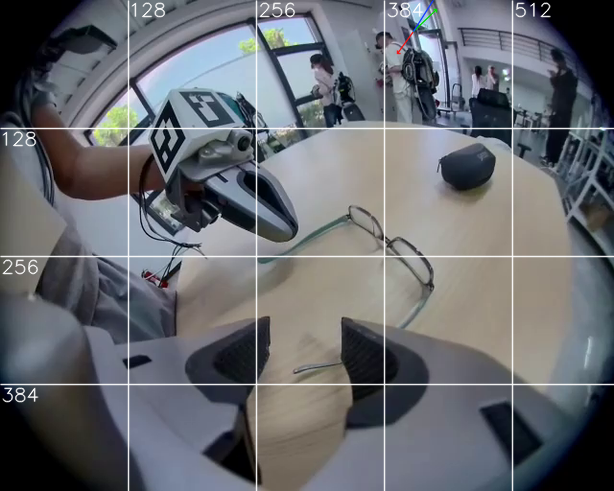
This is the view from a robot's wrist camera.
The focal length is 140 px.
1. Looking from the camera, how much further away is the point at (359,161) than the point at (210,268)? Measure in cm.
That's about 4.1 cm.
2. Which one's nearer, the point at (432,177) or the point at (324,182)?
Should be the point at (432,177).
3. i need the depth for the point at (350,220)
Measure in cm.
Roughly 19.6 cm.
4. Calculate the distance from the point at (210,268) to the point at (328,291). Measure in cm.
Around 24.0 cm, point to point.
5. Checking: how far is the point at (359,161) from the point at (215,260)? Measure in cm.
It's about 38.3 cm.
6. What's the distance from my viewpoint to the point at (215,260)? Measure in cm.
Estimated at 26.8 cm.
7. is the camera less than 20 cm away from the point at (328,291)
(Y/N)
Y
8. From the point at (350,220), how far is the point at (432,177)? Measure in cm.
The distance is about 17.1 cm.
